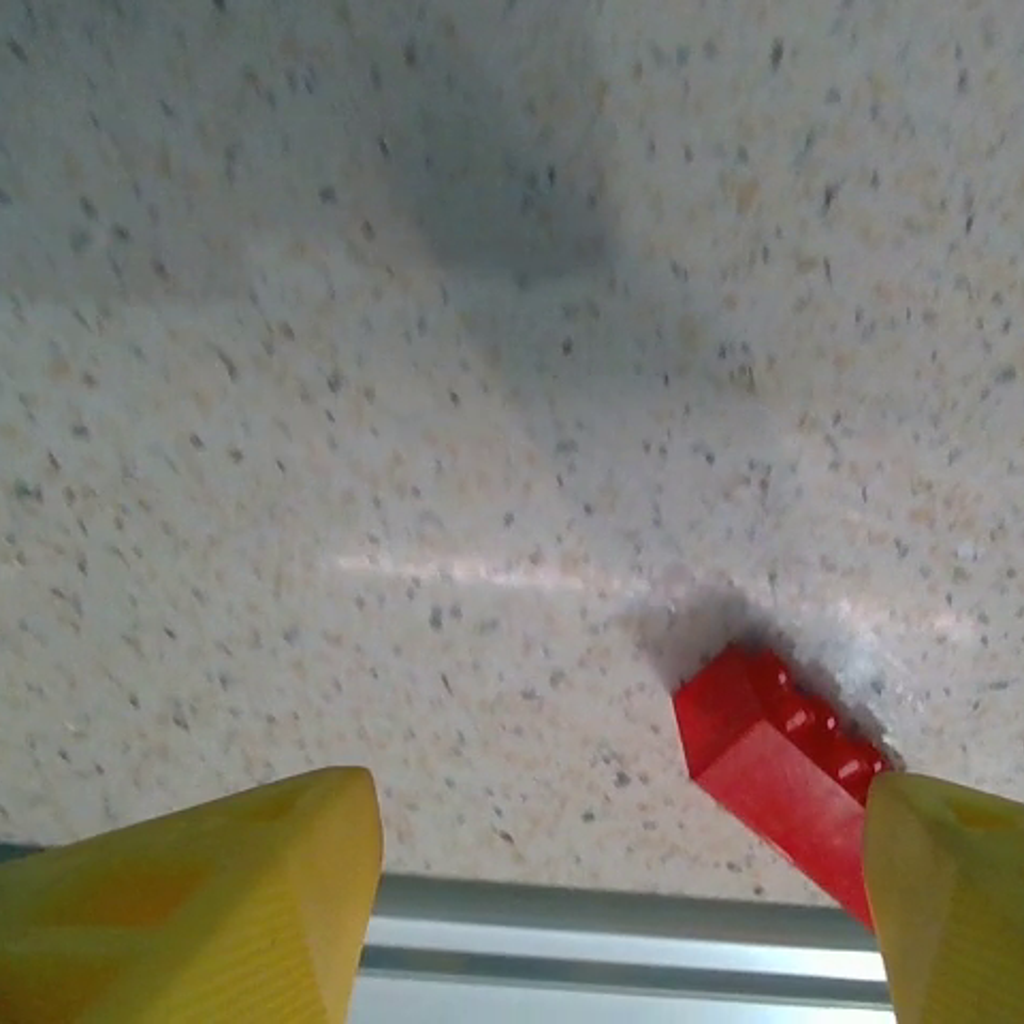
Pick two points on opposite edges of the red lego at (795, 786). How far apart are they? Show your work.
Physical size ≈ 2.8 cm
Edge pixels: (755, 831), (846, 733)
Size in the image = √((846 - 755)² + (831 - 733)²) = 134 px
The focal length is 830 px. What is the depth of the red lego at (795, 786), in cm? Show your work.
Distance from the camera = focal length · physical size / size in the image = 830 · 2.8 / 134 = 17.3 cm
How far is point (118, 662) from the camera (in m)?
0.180
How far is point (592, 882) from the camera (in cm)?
20.2
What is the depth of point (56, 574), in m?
0.173
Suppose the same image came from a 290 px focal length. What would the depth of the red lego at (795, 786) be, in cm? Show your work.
Distance from the camera = focal length · physical size / size in the image = 290 · 2.8 / 134 = 6.1 cm
